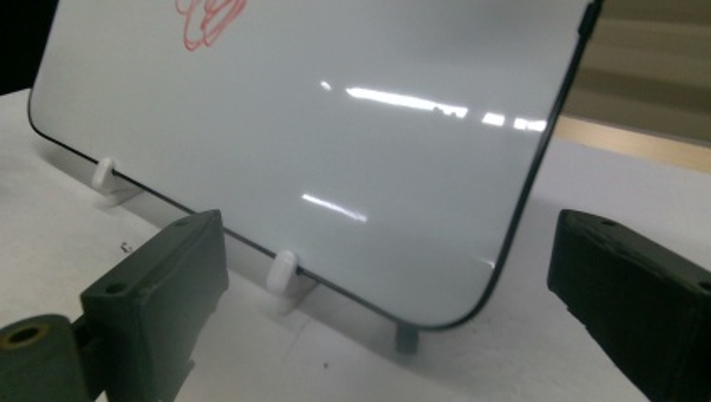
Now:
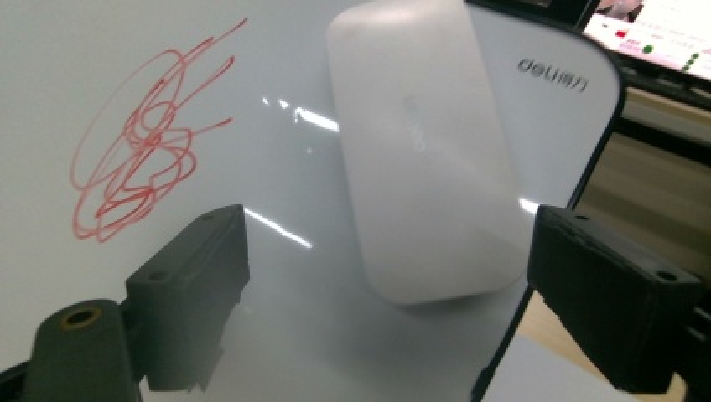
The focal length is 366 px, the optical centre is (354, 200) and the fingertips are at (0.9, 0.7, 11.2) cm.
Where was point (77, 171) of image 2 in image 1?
[180, 0]
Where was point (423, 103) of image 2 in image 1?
out of view
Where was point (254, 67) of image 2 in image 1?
out of view
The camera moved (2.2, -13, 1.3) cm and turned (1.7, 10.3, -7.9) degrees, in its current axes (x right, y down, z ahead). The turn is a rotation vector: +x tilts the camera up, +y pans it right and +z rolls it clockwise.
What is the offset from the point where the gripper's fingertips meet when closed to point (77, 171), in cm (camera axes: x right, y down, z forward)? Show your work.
Same point in image 1: (180, 0)
Lens distortion: small
Corrected for the turn = (180, 0) rotated by (-1.7, -10.3, 7.9) degrees = (128, -34)
Shift in y = -34 − 171 = -205 px
Pixels from centre = -34 − 200 = -234 px
Depth = (focal length × move down − pixels from centre × move ahead) / shift = (366 × (-13) − (-234) × 1.3) / (-205) = (-4758 − (-304.2)) / (-205) = -4453.8 / (-205) = 21.7 cm
Right of the camera ≈ -16.6 cm
Down from the camera ≈ -1.7 cm
Offset = (right, down, depth) − fingertips = (-16.6, -1.7, 21.7) − (0.9, 0.7, 11.2) = (-17.5, -2.4, 10.5) cm
Would closing now pinch that exact spot? no
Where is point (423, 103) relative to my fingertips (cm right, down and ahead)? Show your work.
Same point in image 1: out of view, so can't triangulate
Depth by eye ≈ 17.0 cm
Right of the camera = (x − centre x) × depth / focal length = (423 − 354) × 17.0 / 366 = 3.2 cm
Down from the camera = (y − centre y) × depth / focal length = (103 − 200) × 17.0 / 366 = -4.5 cm
Offset = (right, down, depth) − fingertips = (3.2, -4.5, 17.0) − (0.9, 0.7, 11.2) = (2.3, -5.2, 5.8) cm
Would closing now pinch that exact spot? no
